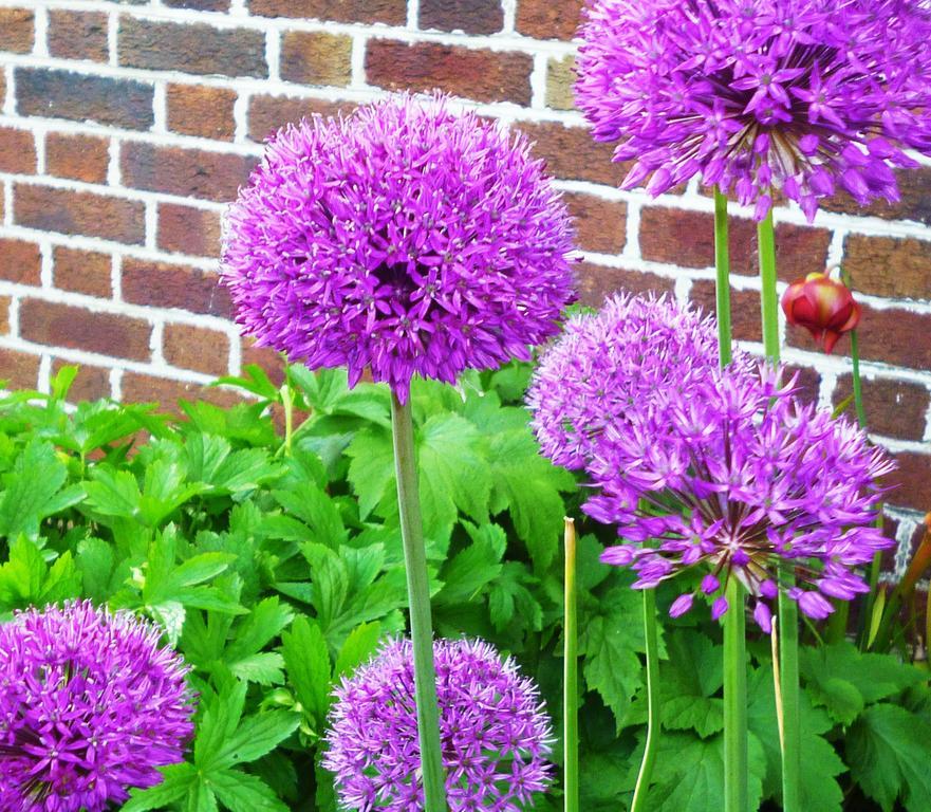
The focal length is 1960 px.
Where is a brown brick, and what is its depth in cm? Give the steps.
Location: (450, 71)
Edge pixels: (366, 60), (528, 79)
Size in the image = √((528 − 366)² + (79 − 60)²) = 163 px
Physical size ≈ 16.8 cm
Distance from the camera = focal length × physical size / size in the image = 1960 × 16.8 / 163 = 202.0 cm
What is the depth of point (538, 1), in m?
1.940
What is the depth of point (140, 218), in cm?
226.4
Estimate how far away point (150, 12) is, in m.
2.186
